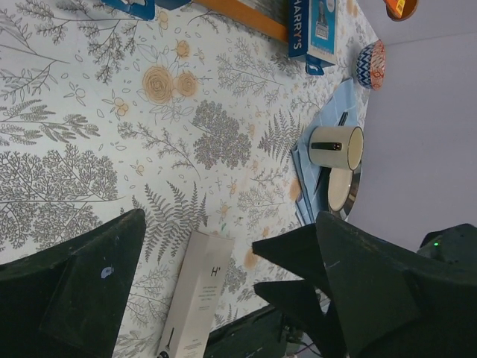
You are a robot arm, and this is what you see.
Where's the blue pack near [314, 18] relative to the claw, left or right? right
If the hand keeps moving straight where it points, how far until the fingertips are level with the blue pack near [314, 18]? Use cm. approx. 38.4 centimetres
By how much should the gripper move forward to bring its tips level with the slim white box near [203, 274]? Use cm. approx. 6.4 centimetres
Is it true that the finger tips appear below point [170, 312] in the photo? no
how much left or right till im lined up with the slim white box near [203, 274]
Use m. 0.036 metres to the left
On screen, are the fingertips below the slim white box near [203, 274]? no
